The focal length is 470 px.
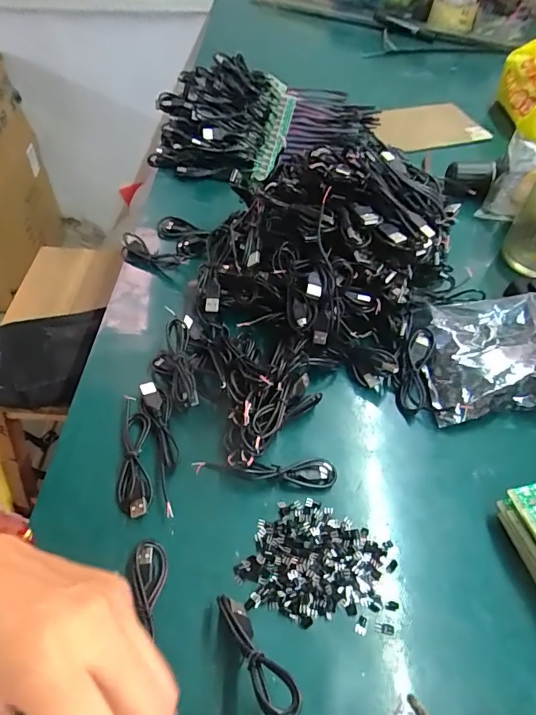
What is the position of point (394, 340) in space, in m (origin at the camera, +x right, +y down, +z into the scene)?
(0.121, -0.014, 0.459)

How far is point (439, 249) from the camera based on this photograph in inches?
19.22

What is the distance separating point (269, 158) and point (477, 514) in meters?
0.514

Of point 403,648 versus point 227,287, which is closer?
point 403,648

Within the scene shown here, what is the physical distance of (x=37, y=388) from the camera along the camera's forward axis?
24.17 inches

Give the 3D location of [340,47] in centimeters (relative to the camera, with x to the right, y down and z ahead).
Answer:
(14.8, -63.9, 104.8)

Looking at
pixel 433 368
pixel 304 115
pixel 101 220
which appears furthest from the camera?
pixel 101 220

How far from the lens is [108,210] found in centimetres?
159.7

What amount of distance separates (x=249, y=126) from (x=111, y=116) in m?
0.855

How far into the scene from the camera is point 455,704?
0.910ft

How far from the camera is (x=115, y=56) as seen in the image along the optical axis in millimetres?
1184

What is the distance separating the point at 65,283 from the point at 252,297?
0.560m

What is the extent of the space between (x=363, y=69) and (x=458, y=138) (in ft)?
1.407

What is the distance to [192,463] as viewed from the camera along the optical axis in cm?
36.8

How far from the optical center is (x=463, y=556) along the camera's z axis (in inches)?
13.40

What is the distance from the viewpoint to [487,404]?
0.408 meters

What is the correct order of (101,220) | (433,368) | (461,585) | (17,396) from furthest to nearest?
(101,220) > (17,396) > (433,368) > (461,585)

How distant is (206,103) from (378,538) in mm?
588

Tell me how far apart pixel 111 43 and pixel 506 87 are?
900 millimetres

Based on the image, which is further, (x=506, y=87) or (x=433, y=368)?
(x=506, y=87)

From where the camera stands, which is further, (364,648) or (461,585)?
(461,585)

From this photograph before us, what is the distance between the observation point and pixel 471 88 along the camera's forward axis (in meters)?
1.014

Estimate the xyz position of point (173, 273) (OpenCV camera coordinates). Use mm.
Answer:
(-106, -90, 524)
